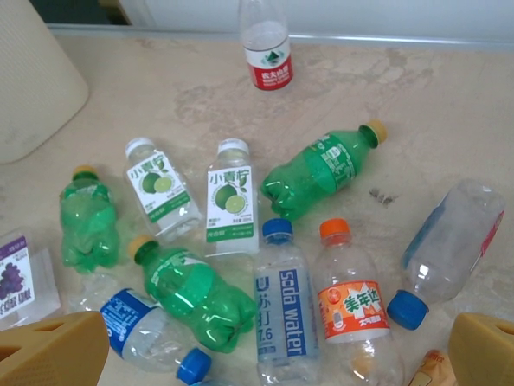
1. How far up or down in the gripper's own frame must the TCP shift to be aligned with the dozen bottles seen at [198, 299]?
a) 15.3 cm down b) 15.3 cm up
a) 15.3 cm down
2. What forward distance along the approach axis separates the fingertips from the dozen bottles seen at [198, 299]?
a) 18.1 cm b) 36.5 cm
a) 18.1 cm
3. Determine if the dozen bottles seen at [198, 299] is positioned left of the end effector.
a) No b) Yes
b) Yes
